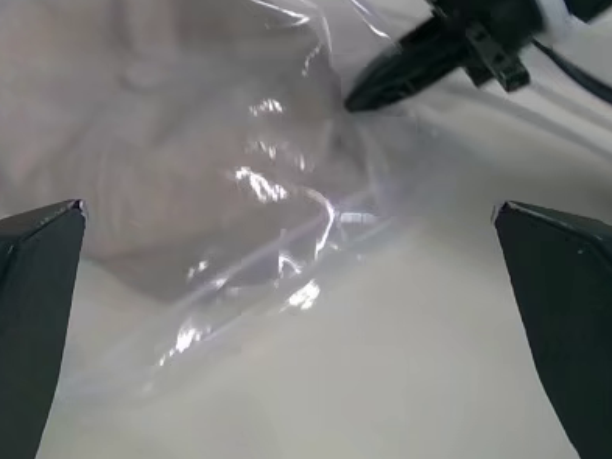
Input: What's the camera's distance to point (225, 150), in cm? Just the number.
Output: 33.1
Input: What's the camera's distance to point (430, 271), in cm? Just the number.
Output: 31.7
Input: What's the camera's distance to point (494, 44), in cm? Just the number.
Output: 31.3
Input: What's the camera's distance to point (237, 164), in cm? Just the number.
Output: 32.9
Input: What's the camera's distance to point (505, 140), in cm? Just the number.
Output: 37.6
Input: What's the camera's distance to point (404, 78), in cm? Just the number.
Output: 34.2
